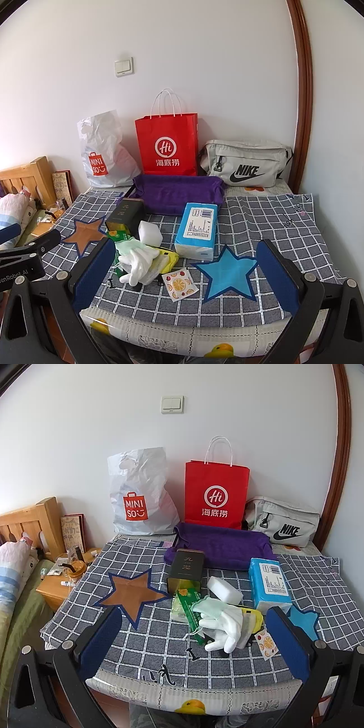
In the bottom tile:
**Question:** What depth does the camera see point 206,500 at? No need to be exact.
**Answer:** about 61 centimeters

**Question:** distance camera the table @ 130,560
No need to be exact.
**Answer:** about 53 centimeters

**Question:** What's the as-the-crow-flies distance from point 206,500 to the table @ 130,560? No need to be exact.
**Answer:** about 34 centimeters

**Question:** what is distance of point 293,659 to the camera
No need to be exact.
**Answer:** about 6 centimeters

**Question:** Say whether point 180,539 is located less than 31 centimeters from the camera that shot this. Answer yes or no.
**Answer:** no

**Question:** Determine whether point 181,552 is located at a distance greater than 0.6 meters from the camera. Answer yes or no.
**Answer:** no

